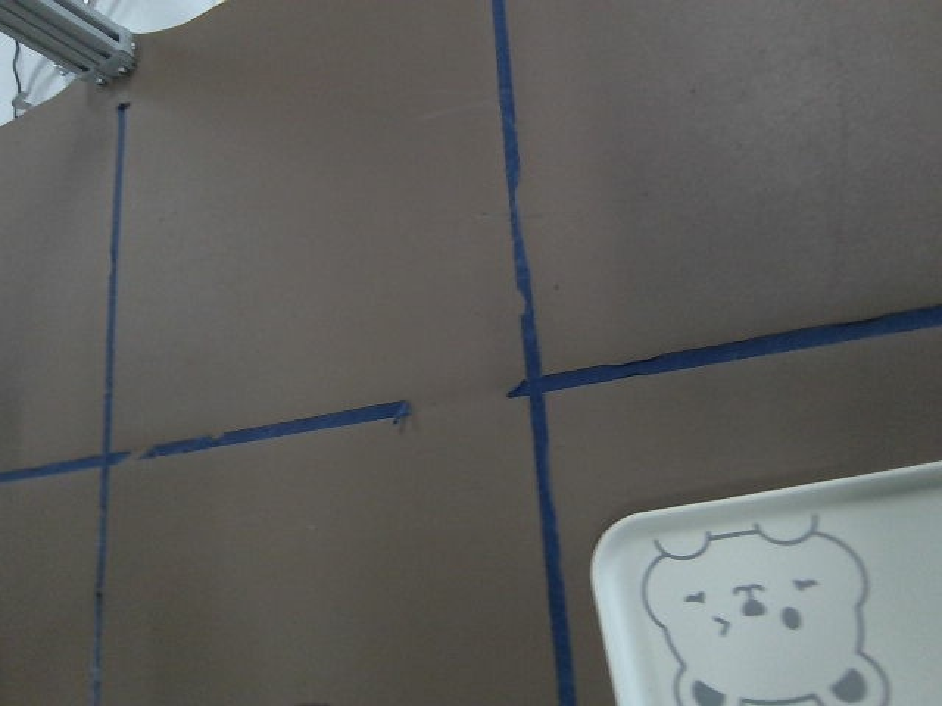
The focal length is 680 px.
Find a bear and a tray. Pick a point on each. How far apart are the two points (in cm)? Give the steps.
Bear: pixel (757, 611), depth ≈ 32.5 cm
Tray: pixel (797, 594), depth ≈ 31.9 cm
Difference across the image ≈ 1.9 cm
Depth difference = 32.5 - 31.9 = 0.6 cm
Total distance = √(difference across the image² + depth difference²) = √(1.9² + 0.6²) = 2.0 cm
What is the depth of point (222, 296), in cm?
54.5
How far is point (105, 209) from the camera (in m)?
0.64
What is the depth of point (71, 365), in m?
0.62
